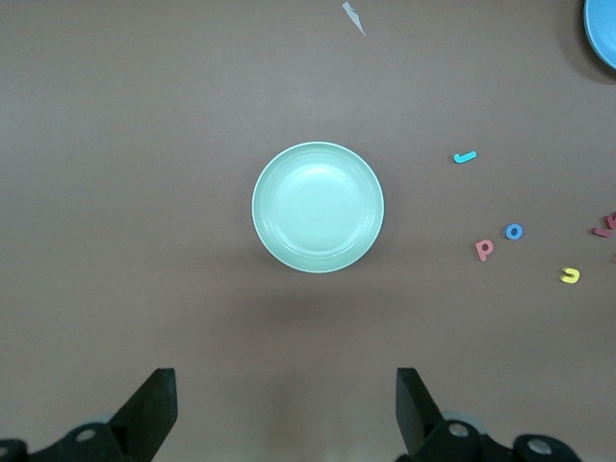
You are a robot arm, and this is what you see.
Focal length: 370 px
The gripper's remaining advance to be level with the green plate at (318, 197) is 42.0cm.
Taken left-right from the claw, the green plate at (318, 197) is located 2.1cm to the right.
